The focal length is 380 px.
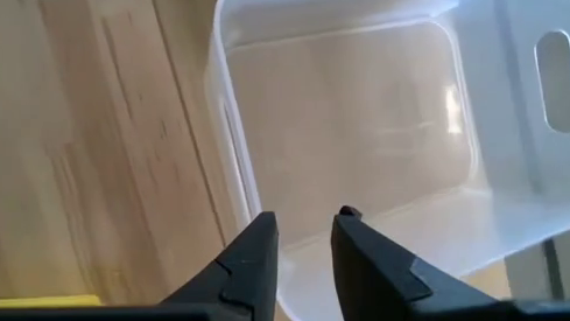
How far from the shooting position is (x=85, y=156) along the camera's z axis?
0.32 m

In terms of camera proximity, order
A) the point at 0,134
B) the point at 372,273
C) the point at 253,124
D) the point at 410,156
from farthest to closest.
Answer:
the point at 0,134, the point at 410,156, the point at 253,124, the point at 372,273

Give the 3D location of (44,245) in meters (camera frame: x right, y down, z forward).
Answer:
(-0.204, 0.072, 0.310)

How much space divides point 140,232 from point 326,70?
22.3 centimetres

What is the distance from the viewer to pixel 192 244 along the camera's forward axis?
35.7cm

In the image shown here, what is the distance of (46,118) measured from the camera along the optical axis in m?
0.31

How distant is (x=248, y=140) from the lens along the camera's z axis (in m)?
0.22

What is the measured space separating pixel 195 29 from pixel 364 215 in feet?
0.52

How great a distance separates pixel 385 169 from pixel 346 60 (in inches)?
3.08

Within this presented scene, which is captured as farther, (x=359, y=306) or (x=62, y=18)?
(x=62, y=18)

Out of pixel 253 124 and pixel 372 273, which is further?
pixel 253 124

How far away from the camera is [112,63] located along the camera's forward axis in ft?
1.07

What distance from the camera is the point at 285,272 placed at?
22.2cm

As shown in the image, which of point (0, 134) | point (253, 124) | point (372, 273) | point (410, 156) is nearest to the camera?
point (372, 273)

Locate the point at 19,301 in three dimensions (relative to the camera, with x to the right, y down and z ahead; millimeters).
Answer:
(-220, 117, 300)

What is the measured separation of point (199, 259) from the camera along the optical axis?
36.0 centimetres

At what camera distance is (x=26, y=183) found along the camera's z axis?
0.30 metres

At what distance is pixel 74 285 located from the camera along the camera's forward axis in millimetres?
318

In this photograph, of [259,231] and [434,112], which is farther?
[434,112]

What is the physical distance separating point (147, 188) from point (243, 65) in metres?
0.18

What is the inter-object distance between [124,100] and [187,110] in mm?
156

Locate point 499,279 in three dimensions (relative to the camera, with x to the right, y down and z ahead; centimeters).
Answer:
(17.1, 9.5, 30.7)

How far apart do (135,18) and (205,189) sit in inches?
6.64
